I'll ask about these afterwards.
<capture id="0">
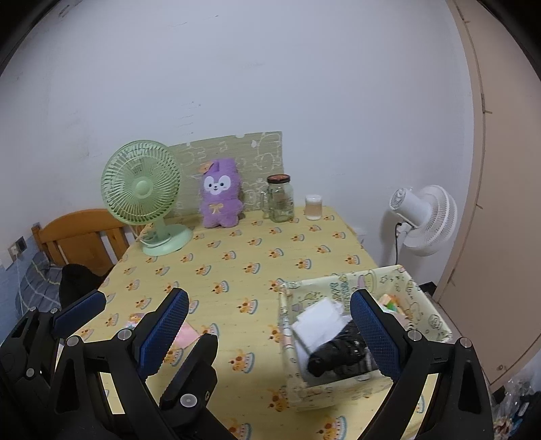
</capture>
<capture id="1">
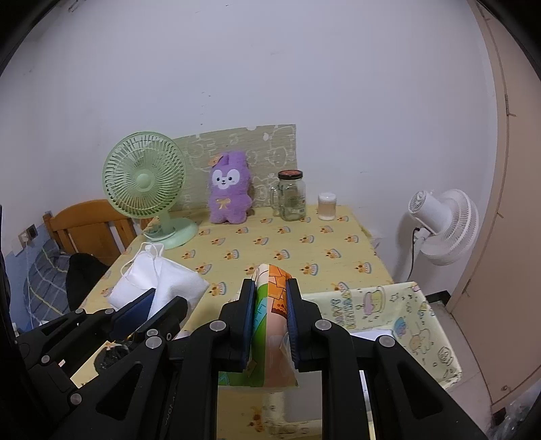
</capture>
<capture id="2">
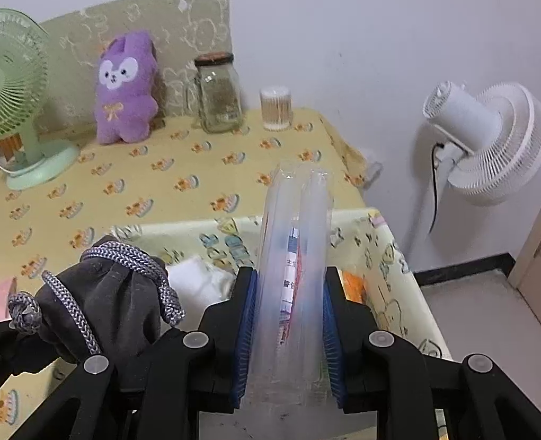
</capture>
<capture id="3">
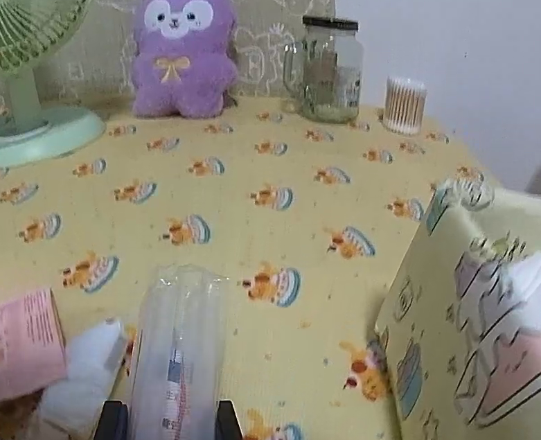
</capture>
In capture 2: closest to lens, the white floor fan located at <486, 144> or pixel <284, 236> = Pixel <284, 236>.
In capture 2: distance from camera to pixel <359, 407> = 6.9 centimetres.
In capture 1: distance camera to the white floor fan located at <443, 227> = 52.7 centimetres.
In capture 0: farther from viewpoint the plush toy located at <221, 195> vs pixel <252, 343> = The plush toy located at <221, 195>.
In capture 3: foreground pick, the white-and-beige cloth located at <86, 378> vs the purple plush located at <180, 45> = The white-and-beige cloth.
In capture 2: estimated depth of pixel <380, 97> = 68.7 centimetres.
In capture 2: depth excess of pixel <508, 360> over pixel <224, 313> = 76.6 centimetres.
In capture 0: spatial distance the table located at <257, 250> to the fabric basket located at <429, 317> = 42.1 centimetres.
